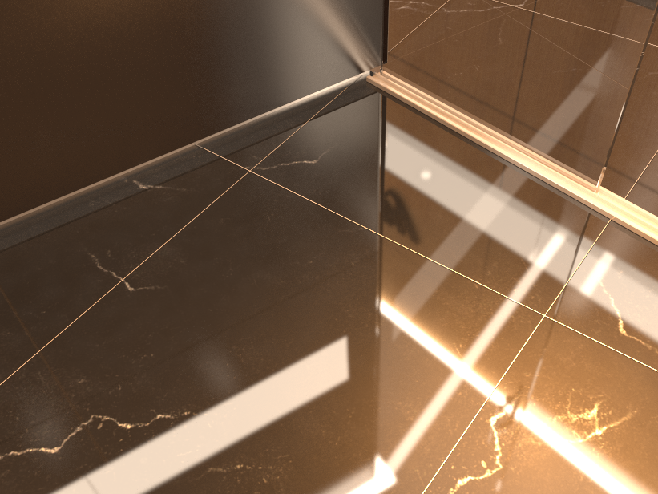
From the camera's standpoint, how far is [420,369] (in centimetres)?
174

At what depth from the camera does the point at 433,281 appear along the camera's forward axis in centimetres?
193

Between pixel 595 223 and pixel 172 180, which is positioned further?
pixel 172 180

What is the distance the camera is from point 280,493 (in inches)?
60.5

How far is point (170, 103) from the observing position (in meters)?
2.14

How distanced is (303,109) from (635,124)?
1084 mm

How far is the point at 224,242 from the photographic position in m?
2.06

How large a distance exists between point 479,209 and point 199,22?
97cm

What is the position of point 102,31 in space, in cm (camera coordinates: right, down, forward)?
(-60, -57, 189)

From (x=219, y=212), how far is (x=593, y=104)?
3.59 ft

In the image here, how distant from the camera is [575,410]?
1651mm

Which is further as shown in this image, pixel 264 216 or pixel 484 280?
pixel 264 216

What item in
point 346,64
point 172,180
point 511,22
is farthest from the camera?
point 346,64

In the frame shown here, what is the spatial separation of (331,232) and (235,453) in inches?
28.5

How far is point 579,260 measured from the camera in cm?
196

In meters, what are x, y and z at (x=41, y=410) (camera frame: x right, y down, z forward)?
(-0.70, 0.40, 1.70)

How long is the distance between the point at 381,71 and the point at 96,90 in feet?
3.44

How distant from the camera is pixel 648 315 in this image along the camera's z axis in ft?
5.99

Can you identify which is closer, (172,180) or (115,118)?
(115,118)

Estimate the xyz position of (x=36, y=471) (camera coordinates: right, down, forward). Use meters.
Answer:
(-0.67, 0.51, 1.59)

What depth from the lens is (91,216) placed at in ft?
7.05

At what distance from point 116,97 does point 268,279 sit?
687mm

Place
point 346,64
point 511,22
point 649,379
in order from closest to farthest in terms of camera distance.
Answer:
point 649,379 < point 511,22 < point 346,64
